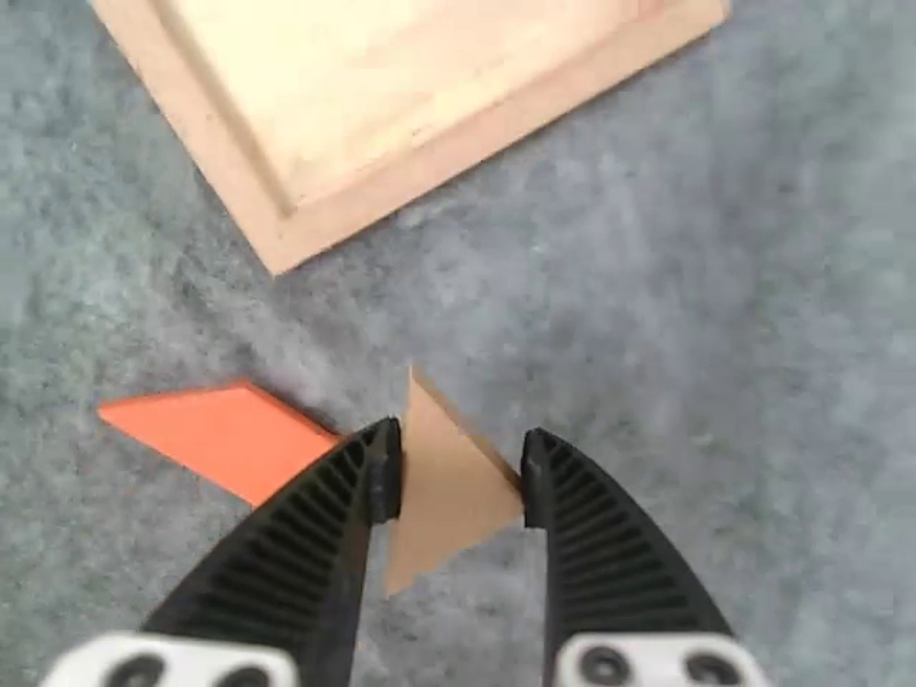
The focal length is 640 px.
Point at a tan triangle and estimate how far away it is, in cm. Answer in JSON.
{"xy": [460, 497], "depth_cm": 12.1}
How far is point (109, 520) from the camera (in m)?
0.18
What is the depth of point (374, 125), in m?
0.15
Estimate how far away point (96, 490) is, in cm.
17.3
